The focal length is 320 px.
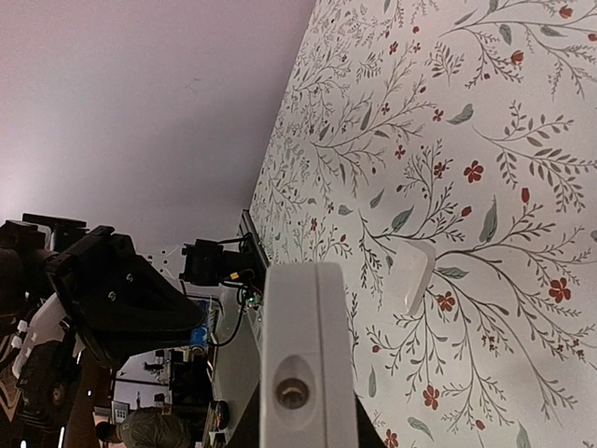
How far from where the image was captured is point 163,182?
28.93 inches

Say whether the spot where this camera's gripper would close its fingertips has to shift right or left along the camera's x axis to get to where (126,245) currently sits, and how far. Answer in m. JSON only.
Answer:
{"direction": "left", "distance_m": 0.131}

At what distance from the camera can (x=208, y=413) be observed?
0.811 metres

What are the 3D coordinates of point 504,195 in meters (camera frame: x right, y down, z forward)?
(0.133, -0.018, 0.179)

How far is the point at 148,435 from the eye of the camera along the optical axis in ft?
7.017

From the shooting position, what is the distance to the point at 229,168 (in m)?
0.768

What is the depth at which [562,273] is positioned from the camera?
0.134m

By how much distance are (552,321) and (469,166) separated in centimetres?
12.4

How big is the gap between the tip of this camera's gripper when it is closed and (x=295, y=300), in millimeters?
55

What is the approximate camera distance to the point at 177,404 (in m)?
3.185

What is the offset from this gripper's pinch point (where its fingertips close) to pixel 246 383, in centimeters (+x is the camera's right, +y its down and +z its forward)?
(-11.0, 27.3, 49.5)

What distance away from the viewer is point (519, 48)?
0.168m

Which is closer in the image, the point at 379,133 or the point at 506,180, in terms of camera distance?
the point at 506,180

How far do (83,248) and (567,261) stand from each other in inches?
11.96

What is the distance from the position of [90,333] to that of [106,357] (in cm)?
2.4

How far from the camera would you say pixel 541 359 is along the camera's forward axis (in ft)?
0.435

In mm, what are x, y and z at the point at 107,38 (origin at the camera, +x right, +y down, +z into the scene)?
(-436, -417, 546)

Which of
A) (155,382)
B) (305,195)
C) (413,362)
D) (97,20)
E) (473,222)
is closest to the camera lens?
(473,222)

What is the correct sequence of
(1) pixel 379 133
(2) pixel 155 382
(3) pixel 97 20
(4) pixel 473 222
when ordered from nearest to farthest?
(4) pixel 473 222, (1) pixel 379 133, (3) pixel 97 20, (2) pixel 155 382

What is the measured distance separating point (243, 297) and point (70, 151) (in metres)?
0.555

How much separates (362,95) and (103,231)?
1.054 ft

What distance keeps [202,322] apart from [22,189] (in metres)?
0.805

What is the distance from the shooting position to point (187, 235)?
81.4 centimetres

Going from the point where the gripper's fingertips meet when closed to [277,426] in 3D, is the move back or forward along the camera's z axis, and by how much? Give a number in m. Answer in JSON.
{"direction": "back", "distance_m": 0.052}

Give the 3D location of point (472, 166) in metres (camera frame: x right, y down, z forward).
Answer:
(0.125, -0.041, 0.207)

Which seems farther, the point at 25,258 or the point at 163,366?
the point at 163,366

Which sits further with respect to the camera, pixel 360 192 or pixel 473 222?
pixel 360 192
